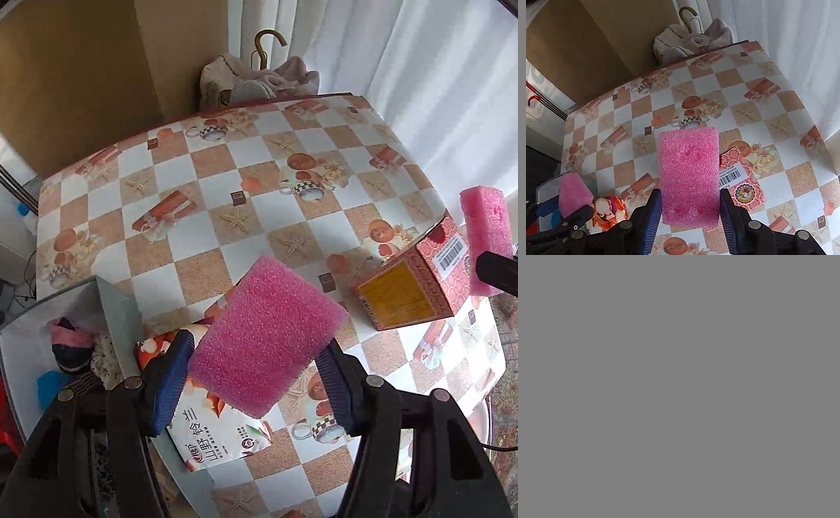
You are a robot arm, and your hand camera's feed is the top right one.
Which one is closer up, the point at 618,117 or the point at 699,122? Answer: point at 699,122
Which one is closer up, the point at 546,152 or the point at 711,105? Answer: point at 711,105
Which one is closer up, the point at 601,45 or the point at 615,70? Answer: point at 601,45
Tell me how far into the scene the point at 724,239 sits, measured from the camera. (Unit: mm) Just the number. Answer: 261
Estimate the true distance between the point at 724,239 and the point at 711,105. (Unit: mm) Just the number. Answer: 312
